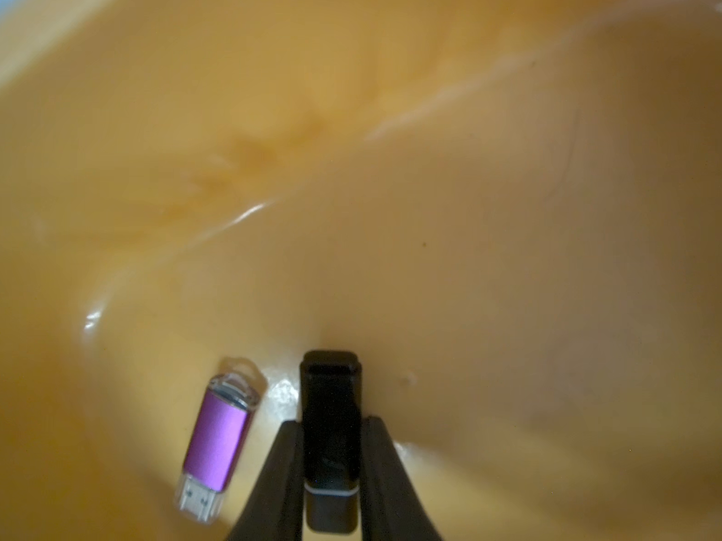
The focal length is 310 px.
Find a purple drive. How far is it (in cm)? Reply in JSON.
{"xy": [231, 399], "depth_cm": 10.0}
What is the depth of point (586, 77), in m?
0.077
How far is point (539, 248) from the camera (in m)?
0.084
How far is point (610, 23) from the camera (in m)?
0.074
